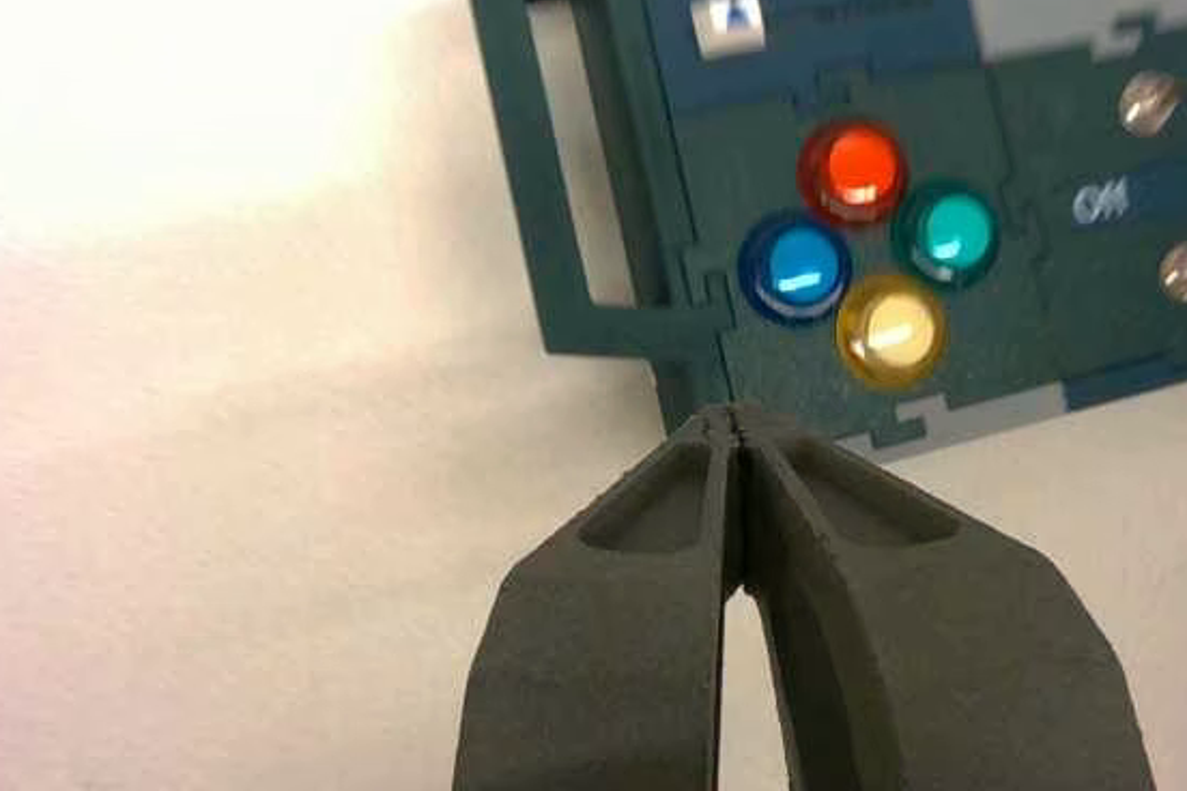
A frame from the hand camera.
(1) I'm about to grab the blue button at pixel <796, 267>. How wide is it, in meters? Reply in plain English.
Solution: The real width of the blue button at pixel <796, 267> is roughly 0.030 m.
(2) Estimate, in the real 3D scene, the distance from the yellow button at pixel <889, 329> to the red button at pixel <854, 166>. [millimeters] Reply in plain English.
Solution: Measured point to point, the yellow button at pixel <889, 329> and the red button at pixel <854, 166> are 48 mm apart.
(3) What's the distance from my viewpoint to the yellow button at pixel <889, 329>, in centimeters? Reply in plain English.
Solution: The depth of the yellow button at pixel <889, 329> is 26.5 cm.
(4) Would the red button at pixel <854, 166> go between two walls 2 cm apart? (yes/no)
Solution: no
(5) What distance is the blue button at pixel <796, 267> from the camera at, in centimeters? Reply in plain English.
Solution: In this image, the depth of the blue button at pixel <796, 267> is roughly 26.1 cm.
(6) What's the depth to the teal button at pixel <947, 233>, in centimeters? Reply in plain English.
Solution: Looking through the camera, the teal button at pixel <947, 233> is about 26.9 cm away.
